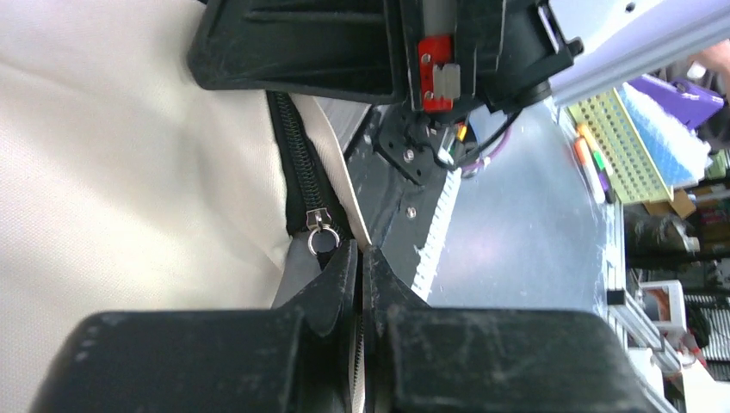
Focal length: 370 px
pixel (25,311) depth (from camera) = 14.1 centimeters
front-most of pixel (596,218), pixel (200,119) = pixel (200,119)
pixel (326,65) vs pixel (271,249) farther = pixel (271,249)
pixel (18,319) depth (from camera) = 14.0 centimeters
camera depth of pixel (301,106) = 16.3 centimeters
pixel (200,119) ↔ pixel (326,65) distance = 8.4 centimeters
